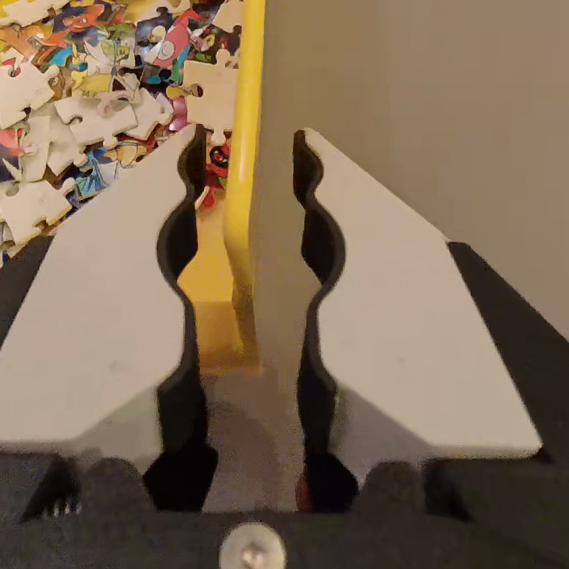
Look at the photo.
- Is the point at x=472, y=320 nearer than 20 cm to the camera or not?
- yes
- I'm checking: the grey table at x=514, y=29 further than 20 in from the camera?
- no
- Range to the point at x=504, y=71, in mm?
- 213 mm
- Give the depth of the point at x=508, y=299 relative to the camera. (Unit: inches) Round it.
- 3 in
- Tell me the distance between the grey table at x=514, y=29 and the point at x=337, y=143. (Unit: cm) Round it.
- 9 cm
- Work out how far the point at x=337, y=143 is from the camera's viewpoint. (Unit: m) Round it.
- 0.21 m
